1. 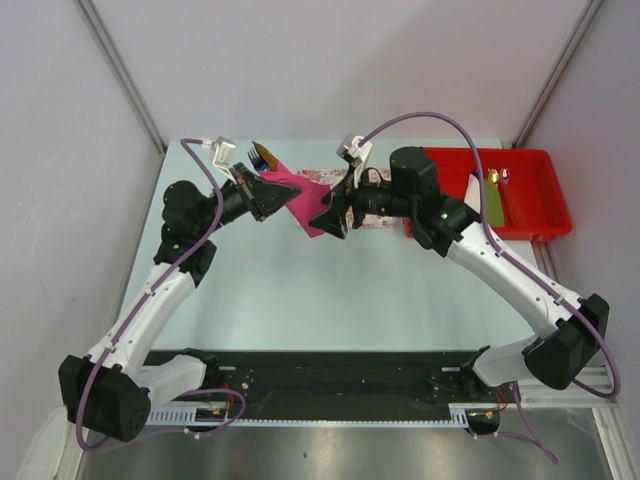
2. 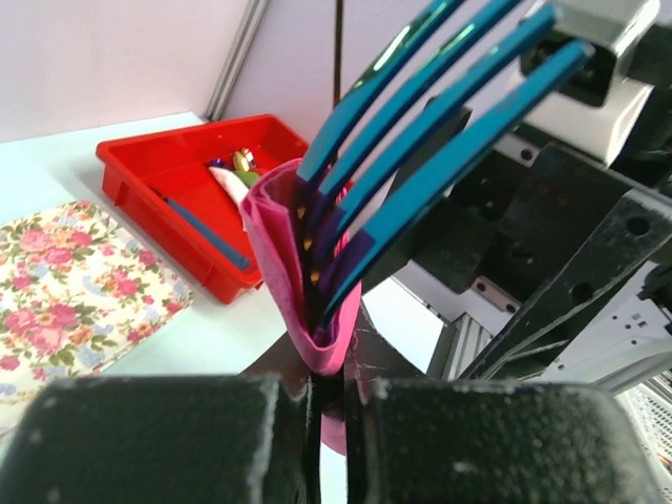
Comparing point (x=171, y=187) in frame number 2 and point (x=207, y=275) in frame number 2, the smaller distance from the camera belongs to point (x=207, y=275) in frame number 2.
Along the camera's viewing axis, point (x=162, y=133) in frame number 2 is sixty-five centimetres out.
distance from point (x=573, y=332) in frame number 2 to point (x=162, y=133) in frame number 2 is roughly sixty-four centimetres
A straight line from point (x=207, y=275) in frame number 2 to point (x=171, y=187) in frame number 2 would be twenty-one centimetres long.
